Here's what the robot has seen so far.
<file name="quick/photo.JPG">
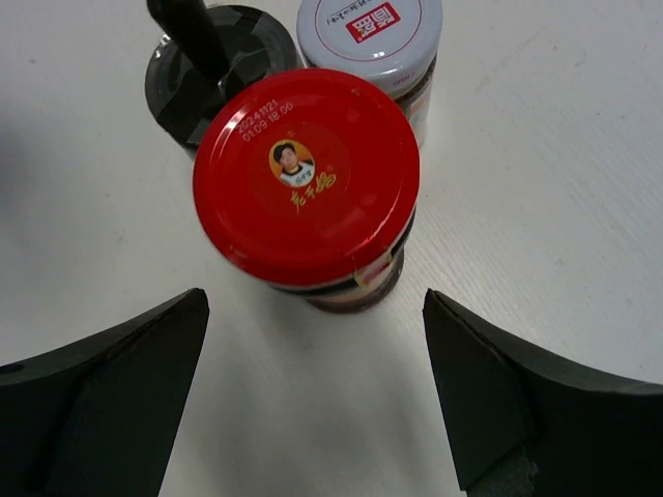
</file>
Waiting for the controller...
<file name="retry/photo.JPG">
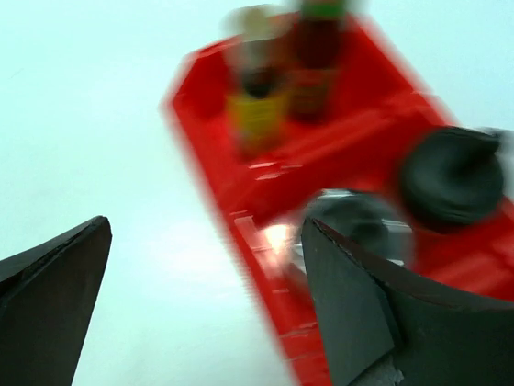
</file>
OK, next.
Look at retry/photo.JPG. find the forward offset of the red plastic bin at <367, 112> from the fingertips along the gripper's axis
5.2 in
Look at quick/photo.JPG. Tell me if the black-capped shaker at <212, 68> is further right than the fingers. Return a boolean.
False
